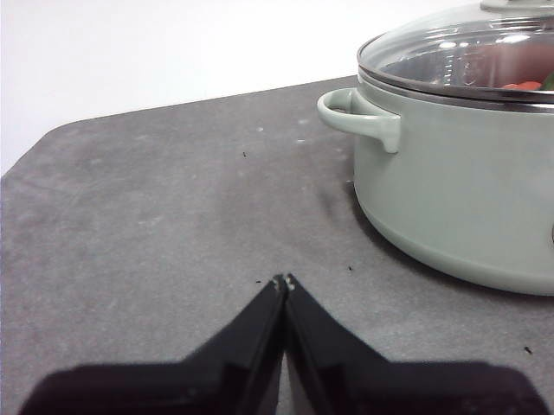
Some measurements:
Between the point at 446,126 and the dark grey table @ 157,225, the lens is nearest to the point at 446,126.
As far as I can tell, the point at 262,29 is 72.2 centimeters from the camera.
As far as I can tell, the point at 218,130 is 60.7 centimeters from the camera.
The camera is separated from the point at 319,51 by 75.9 centimeters.
Between the point at 501,77 and the point at 391,148, the one closer to the camera is the point at 391,148.
The point at 359,103 has a depth from the camera of 27.6 centimeters.
From the dark grey table @ 157,225 to the point at 501,77 it is 35.2 centimeters.
